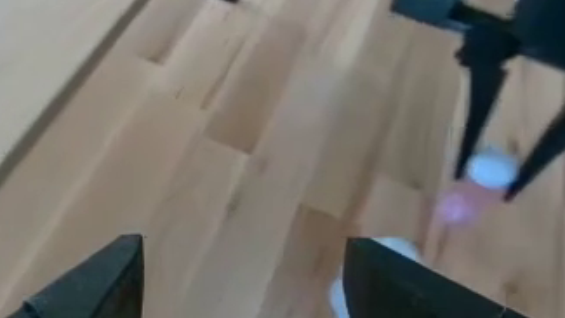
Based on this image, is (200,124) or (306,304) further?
(200,124)

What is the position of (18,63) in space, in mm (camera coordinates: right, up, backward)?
(-106, 38, -213)

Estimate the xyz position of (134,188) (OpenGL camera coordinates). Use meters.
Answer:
(-0.098, -0.019, -0.361)

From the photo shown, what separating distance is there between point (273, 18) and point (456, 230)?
0.226m

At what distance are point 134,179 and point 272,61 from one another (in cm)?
15.7

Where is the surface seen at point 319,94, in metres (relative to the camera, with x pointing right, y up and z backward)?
(0.027, 0.050, -0.449)

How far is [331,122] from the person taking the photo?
0.435 meters

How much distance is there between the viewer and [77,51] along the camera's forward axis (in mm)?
223

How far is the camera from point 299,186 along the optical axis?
0.394 metres

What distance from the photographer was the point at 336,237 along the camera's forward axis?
14.96 inches

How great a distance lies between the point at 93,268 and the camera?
0.085m

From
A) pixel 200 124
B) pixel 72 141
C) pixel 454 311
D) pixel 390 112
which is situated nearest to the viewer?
pixel 454 311

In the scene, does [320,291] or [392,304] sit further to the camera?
[320,291]

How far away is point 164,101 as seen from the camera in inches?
16.04

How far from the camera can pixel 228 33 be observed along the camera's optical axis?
46.3 cm

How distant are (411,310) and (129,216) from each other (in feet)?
0.955

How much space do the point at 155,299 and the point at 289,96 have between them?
0.192 meters

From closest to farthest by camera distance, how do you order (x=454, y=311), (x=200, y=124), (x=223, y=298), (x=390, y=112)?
1. (x=454, y=311)
2. (x=223, y=298)
3. (x=200, y=124)
4. (x=390, y=112)

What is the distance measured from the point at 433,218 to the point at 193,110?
186 millimetres

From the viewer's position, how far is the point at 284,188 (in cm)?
39.1

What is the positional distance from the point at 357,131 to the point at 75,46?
25.6 centimetres

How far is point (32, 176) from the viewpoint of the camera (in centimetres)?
34.6

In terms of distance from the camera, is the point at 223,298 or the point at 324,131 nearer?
the point at 223,298
